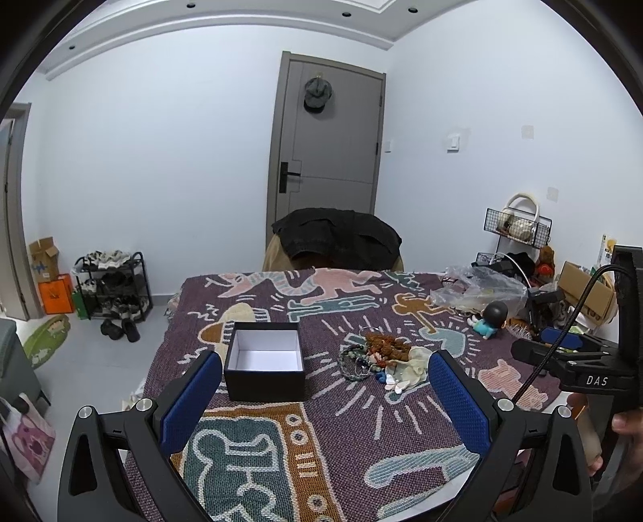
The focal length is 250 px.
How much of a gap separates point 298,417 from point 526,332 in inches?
22.19

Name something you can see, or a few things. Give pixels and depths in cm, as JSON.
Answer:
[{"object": "patterned cloth", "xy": [342, 426], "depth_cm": 27.4}, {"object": "box", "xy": [263, 361], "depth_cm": 37.2}]

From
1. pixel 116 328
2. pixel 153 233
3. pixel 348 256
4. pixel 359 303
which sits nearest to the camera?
pixel 359 303

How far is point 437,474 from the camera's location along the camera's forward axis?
19.8 centimetres

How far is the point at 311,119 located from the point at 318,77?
354mm

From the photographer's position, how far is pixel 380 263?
2.852 ft

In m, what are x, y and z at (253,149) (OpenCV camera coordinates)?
(-0.499, -0.920, 1.540)

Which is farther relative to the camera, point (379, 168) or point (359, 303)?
point (379, 168)

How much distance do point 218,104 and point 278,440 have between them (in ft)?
6.288

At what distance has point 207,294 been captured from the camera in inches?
21.70

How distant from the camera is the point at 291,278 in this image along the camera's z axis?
2.182 feet

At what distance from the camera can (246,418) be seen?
264 mm

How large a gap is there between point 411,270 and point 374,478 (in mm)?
1501

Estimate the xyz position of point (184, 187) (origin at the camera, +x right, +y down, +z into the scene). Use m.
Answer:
(-0.999, -0.659, 1.481)

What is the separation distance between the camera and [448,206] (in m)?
1.201

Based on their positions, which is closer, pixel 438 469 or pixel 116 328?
pixel 438 469

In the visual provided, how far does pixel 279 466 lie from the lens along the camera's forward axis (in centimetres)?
21.2

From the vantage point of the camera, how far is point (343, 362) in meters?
0.381
